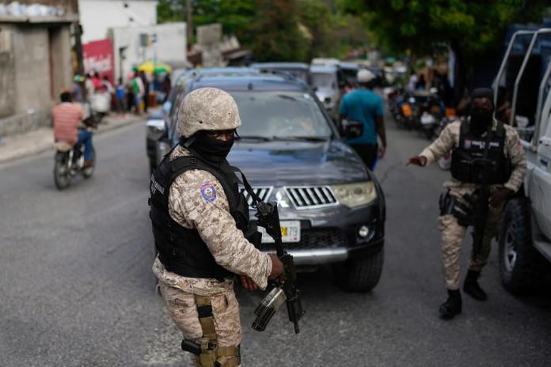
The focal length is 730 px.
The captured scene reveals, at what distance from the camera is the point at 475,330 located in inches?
211

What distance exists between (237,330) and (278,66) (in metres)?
16.8

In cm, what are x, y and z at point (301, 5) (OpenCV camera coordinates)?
(196, -1355, 5597)

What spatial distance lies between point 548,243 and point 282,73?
13.1 feet

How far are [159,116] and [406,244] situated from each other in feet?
14.2

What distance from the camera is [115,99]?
25.5m

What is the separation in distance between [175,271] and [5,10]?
1701 cm

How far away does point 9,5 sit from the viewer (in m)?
18.5

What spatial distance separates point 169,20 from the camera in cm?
5994

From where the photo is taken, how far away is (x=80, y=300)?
5883mm

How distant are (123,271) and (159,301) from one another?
0.97 m

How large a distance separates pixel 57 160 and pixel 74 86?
25.6ft

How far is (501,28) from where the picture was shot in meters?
18.8

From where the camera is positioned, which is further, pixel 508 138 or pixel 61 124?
pixel 61 124

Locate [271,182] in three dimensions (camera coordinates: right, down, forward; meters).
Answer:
(-0.03, -0.01, 5.64)

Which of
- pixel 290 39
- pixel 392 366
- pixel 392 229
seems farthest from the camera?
pixel 290 39

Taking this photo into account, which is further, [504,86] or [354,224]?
[504,86]

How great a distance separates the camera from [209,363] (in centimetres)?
330

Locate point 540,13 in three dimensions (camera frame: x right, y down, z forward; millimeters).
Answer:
(3965, -2554, 10992)

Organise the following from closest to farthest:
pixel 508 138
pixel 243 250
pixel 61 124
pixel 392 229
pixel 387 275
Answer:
pixel 243 250, pixel 508 138, pixel 387 275, pixel 392 229, pixel 61 124

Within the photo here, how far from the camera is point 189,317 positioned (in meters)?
3.28

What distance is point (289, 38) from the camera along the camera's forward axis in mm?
53656
